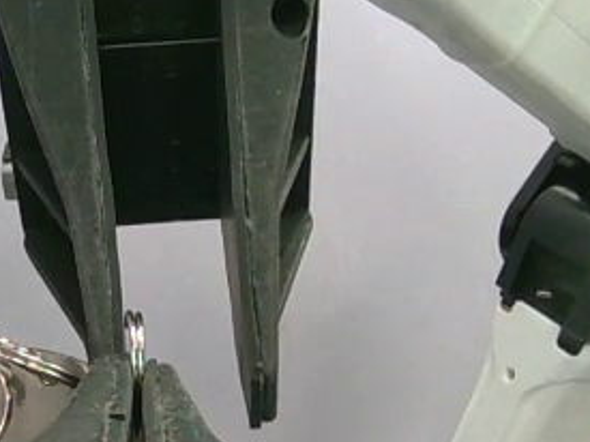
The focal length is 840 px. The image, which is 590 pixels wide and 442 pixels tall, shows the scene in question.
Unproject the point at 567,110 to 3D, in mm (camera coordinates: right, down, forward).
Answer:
(110, -45, 373)

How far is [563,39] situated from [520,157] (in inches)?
16.14

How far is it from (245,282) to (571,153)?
0.324m

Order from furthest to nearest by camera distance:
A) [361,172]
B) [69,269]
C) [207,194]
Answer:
[361,172] → [207,194] → [69,269]

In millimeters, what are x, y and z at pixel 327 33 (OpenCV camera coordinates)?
(26, -164, 765)

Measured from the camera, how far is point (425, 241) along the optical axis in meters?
0.778

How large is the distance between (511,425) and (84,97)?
0.344 meters

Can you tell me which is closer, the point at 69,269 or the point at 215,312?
the point at 69,269

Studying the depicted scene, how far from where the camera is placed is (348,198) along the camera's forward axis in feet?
2.568

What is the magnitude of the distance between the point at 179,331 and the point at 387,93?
0.297 m

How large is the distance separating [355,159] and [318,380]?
0.211m

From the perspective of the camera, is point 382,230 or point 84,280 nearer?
point 84,280

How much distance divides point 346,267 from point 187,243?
0.152 m

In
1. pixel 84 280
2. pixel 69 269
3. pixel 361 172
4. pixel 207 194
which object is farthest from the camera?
pixel 361 172

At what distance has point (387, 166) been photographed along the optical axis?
77.4 cm

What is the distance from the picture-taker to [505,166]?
2.489 feet

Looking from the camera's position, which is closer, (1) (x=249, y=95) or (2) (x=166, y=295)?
(1) (x=249, y=95)

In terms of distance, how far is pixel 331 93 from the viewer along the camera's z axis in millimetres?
772

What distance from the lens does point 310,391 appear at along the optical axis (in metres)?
0.813

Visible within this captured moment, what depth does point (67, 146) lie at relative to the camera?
0.545 feet

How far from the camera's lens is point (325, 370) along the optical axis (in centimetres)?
80.8

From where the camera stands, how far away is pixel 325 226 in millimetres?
789

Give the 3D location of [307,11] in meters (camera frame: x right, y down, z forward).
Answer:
(0.002, -0.043, 0.179)
